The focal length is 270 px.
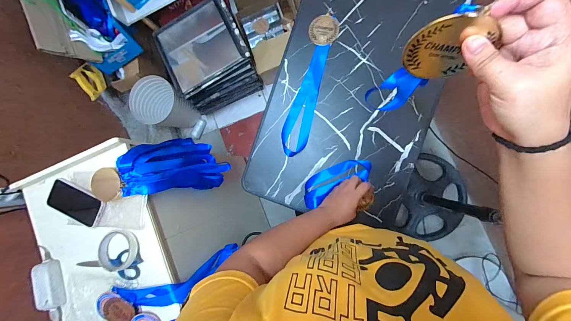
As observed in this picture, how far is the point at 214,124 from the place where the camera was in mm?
1506

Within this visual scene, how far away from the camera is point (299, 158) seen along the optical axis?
2.256 ft

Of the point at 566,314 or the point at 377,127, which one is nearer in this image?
the point at 566,314

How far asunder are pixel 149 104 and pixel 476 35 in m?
1.323

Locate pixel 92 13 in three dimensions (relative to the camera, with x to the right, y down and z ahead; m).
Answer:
(-0.823, -0.627, 1.135)

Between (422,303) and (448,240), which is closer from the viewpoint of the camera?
(422,303)

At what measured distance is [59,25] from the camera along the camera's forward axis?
115.9 cm

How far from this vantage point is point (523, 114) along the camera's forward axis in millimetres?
211

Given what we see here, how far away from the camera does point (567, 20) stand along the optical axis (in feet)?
0.629

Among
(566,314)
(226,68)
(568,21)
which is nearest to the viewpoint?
(568,21)

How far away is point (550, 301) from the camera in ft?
0.891

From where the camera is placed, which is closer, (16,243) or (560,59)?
(560,59)

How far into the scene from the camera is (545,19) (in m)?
0.197

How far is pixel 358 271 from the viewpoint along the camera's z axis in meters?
0.308

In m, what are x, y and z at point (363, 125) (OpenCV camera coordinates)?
(0.194, -0.086, 0.665)

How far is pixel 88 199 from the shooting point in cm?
77.8

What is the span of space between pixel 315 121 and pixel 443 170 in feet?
3.143

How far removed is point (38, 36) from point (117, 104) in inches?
15.64

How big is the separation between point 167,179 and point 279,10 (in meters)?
1.035

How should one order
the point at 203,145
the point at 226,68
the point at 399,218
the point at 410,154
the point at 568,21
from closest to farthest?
the point at 568,21 < the point at 410,154 < the point at 203,145 < the point at 226,68 < the point at 399,218

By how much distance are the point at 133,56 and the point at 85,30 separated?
8.10 inches

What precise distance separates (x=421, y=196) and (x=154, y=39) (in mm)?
1463

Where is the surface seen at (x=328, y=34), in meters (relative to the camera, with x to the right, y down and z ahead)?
(0.108, -0.319, 0.674)
